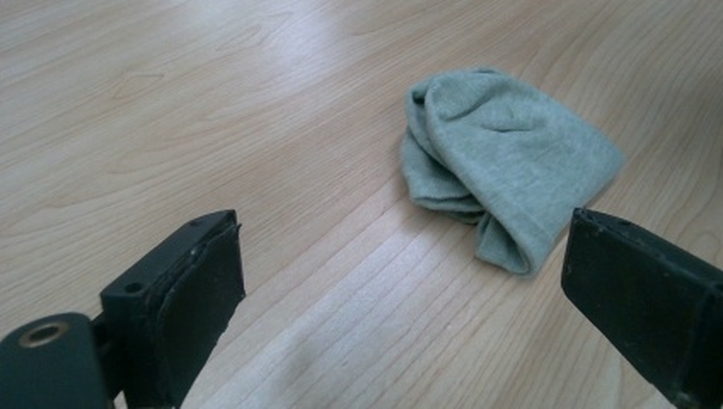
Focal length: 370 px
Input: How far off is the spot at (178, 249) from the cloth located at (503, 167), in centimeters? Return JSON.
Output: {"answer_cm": 13.0}
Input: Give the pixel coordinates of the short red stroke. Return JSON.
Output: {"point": null}
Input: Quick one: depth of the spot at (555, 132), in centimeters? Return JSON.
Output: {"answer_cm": 16.6}
